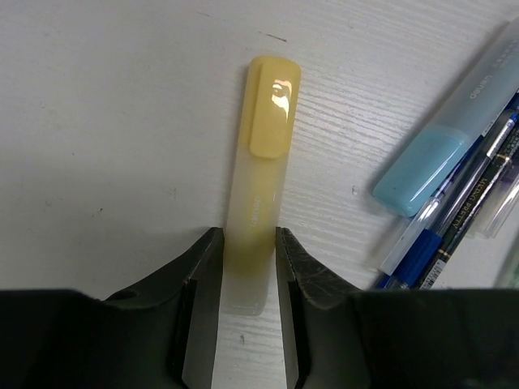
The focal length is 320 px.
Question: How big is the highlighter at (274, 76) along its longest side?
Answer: 12.2 centimetres

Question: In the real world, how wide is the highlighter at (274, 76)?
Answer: 2.3 centimetres

